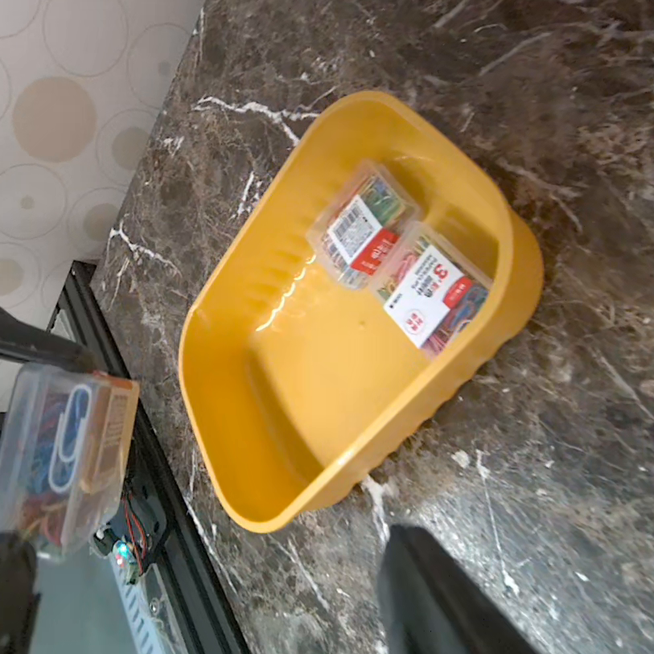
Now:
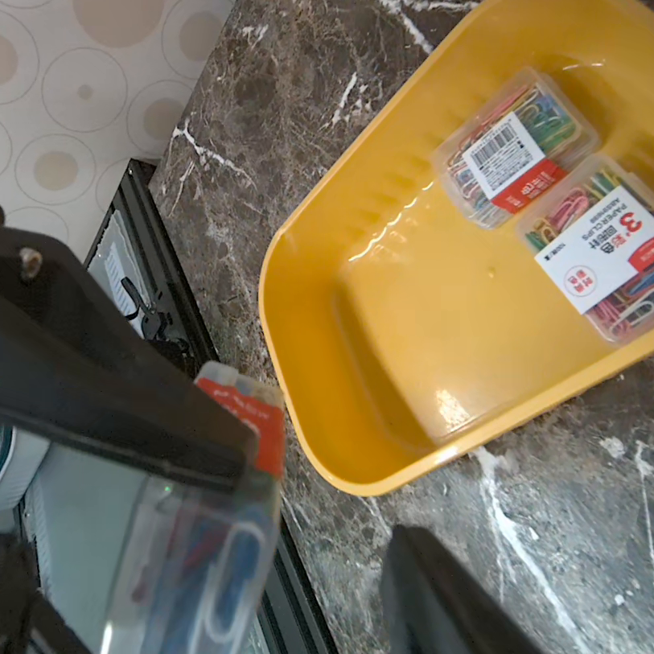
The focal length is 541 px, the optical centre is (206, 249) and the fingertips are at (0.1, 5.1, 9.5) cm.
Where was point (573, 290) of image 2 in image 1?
[410, 330]
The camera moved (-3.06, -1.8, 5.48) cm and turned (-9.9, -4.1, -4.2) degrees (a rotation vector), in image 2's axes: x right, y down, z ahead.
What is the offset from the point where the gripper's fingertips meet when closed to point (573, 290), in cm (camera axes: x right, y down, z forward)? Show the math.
In image 1: (410, 330)
Lens distortion: small
With the camera's turn undone = (410, 330) rotated by (9.9, 4.1, 4.2) degrees = (449, 253)
Disparity in x = 449 − 573 = -124 px
Pixels from centre = 449 − 206 = 243 px
Depth = (focal length × move right − pixels from centre × move ahead) / disparity = (541 × (-3.06) − 243 × 5.48) / (-124) = (-1655.46 − 1331.64) / (-124) = -2987.1 / (-124) = 24.1 cm
Right of the camera = (x − centre x) × depth / focal length = (573 − 206) × 24.1 / 541 = 16.3 cm
Down from the camera = (y − centre y) × depth / focal length = (290 − 249) × 24.1 / 541 = 1.8 cm
From the fingertips = (right, down, depth) − fingertips = (16.3, 1.8, 24.1) − (0.1, 5.1, 9.5) = (16.2, -3.3, 14.6) cm
Would closing now pinch that exact spot? no
